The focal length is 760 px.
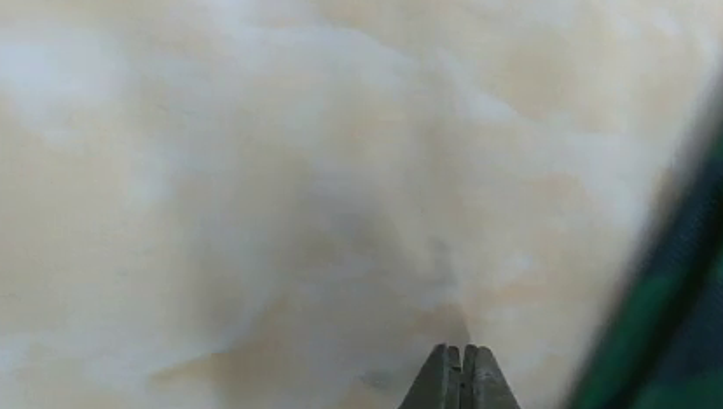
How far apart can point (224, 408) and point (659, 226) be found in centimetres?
10.3

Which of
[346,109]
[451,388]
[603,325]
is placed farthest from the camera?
[603,325]

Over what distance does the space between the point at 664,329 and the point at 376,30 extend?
3.50 inches

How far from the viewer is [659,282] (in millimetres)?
160

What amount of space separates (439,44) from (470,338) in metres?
0.06

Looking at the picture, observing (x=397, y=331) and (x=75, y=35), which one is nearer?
(x=75, y=35)

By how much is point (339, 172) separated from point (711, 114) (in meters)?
0.09

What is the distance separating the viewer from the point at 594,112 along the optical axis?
15.9 centimetres

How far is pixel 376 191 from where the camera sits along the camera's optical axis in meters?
0.14

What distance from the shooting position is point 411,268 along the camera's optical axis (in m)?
0.15

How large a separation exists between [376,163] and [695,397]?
0.288ft

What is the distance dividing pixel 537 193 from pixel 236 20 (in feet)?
0.22

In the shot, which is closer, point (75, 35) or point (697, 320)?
point (75, 35)

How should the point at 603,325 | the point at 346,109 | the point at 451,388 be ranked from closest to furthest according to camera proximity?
the point at 451,388 → the point at 346,109 → the point at 603,325

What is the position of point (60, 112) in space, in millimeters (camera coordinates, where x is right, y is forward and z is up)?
(-46, 126, 14)

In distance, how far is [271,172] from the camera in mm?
138

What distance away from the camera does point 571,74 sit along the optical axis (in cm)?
15.7

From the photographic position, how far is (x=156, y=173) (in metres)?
0.13

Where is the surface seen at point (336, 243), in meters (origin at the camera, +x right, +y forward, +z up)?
(-0.004, 0.142, -0.007)

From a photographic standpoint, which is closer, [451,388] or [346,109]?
[451,388]

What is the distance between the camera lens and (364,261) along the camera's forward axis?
0.14 meters

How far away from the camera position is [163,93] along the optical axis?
0.429ft

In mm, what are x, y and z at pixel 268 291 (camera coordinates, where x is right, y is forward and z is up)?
(-16, 139, -16)
